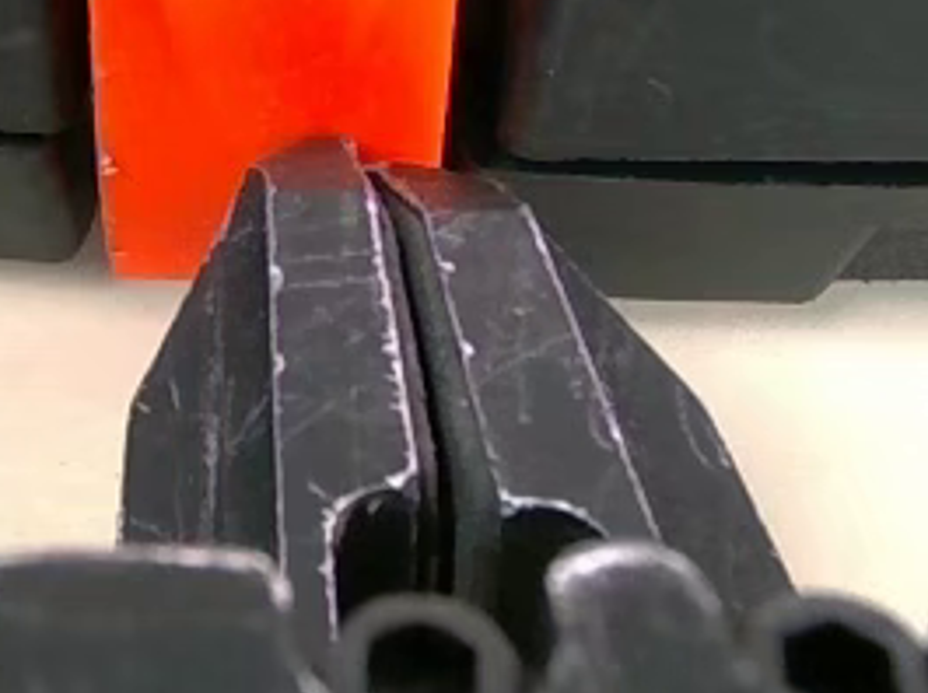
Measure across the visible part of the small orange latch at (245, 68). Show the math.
Physical span ~ 2.8 cm
Opposite edges: (92, 68), (449, 68)
Apparent span = 449 - 92 = 357 px
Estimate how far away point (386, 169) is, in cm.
9.6
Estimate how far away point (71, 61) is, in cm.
11.3
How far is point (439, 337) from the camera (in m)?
0.071
